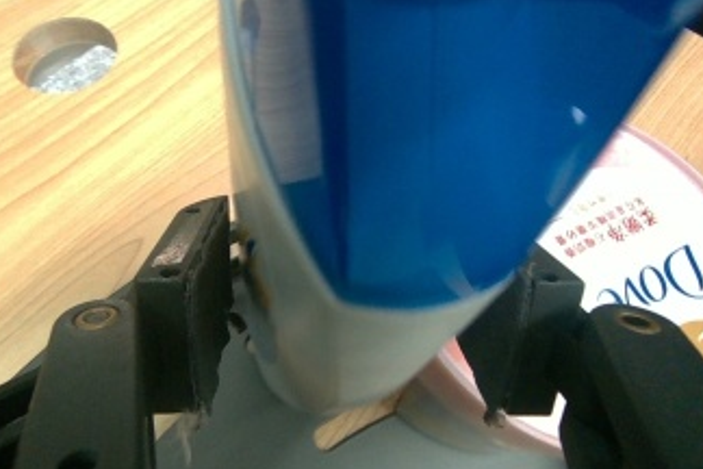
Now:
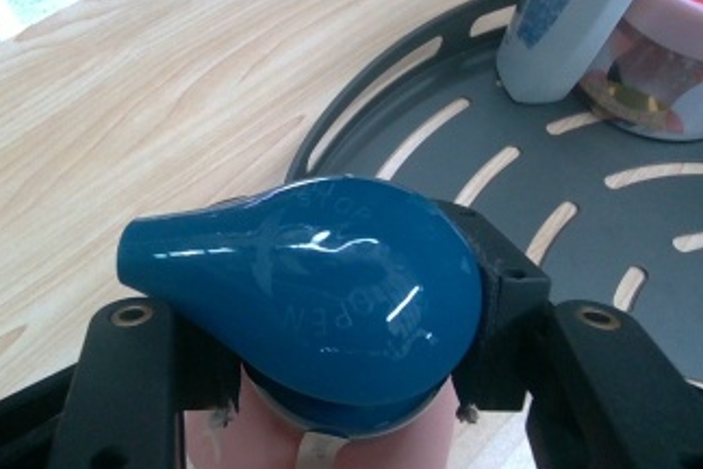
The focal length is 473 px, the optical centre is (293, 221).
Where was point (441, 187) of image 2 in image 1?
out of view
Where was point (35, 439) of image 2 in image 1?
on the gripper
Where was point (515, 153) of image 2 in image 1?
out of view
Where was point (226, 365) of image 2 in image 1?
on the gripper
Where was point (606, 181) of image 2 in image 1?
out of view
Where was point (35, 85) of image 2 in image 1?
out of view
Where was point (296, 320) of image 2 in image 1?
moved
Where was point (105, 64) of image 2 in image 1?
out of view
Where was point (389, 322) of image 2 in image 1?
moved
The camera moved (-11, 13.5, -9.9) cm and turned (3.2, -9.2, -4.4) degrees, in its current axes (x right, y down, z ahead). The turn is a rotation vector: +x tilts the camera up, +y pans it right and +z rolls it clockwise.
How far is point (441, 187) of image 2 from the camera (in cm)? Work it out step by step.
Same point in image 1: out of view, so can't triangulate
Depth by eye ≈ 23.5 cm
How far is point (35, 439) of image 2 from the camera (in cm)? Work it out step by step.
Same point in image 1: it moves with the camera, so can't triangulate
Depth by eye ≈ 6.5 cm
